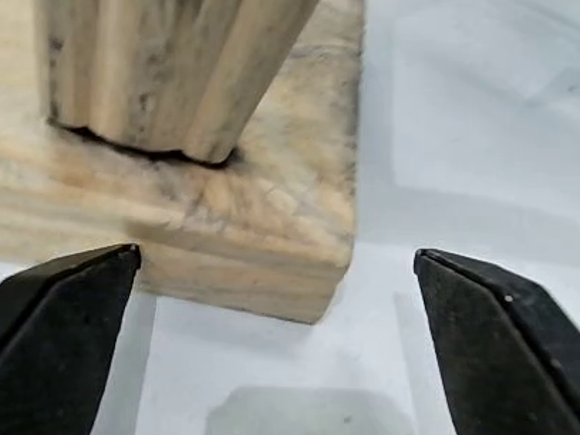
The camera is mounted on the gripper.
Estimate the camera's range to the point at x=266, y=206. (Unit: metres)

0.095m.

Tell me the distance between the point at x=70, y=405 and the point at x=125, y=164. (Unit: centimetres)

4.9cm.

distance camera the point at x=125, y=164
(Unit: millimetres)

94mm.

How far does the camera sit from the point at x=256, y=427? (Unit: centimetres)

8.8cm.

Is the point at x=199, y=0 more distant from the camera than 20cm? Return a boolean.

False

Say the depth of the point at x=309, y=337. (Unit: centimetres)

10.3cm.

